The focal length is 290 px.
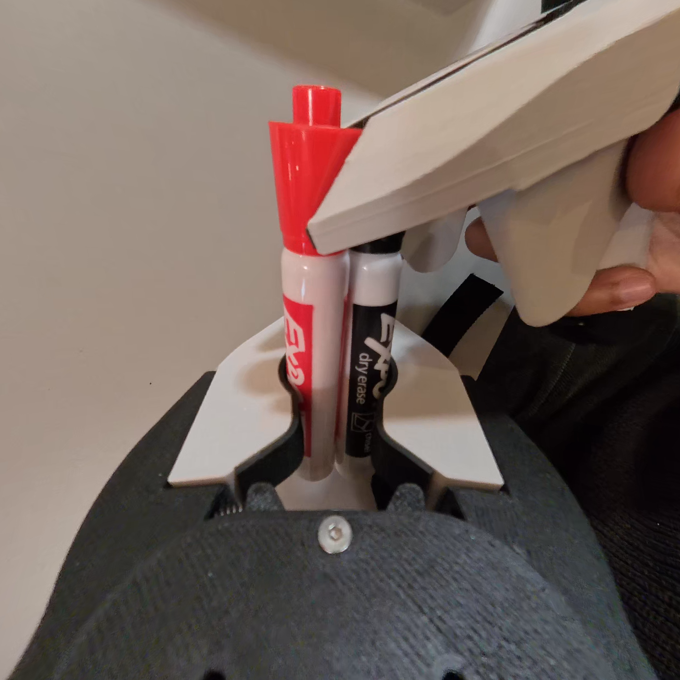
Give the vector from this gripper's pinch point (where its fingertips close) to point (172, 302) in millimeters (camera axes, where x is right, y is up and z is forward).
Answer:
(-96, 13, 22)

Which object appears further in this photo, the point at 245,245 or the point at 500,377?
the point at 500,377

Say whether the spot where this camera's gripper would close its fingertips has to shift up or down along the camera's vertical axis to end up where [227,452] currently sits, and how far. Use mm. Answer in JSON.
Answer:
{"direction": "down", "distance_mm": 36}

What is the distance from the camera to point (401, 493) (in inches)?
2.34

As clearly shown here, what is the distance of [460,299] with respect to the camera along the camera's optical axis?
0.156m

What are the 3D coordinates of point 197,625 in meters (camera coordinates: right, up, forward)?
(-0.020, -0.040, 0.040)

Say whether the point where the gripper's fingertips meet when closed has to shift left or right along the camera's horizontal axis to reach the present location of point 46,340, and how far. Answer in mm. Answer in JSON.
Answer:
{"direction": "left", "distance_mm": 165}

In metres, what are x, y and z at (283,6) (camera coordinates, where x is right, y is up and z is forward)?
(-0.035, 0.208, 0.178)

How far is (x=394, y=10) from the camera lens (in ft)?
0.596

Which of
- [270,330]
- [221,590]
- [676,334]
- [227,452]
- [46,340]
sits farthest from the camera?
[676,334]

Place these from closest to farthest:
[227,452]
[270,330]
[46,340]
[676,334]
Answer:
[227,452], [270,330], [46,340], [676,334]

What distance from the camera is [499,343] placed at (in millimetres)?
252

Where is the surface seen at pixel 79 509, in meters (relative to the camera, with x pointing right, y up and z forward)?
(-0.145, -0.094, 0.158)

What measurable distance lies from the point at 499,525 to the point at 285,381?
70 mm

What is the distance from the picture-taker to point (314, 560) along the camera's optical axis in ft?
0.154

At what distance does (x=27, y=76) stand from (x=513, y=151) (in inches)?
10.81

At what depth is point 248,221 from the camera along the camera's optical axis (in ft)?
0.561

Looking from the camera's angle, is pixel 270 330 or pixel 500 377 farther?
pixel 500 377

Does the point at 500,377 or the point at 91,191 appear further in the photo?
the point at 500,377

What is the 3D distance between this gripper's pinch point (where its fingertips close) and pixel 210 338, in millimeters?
78

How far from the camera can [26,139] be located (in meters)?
0.166

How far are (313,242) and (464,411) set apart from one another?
60 millimetres

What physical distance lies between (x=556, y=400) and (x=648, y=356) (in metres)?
0.079

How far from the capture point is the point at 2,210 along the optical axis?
0.163 metres

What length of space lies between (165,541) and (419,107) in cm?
8.8

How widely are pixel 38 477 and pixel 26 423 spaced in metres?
0.031

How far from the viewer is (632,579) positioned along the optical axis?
0.532ft
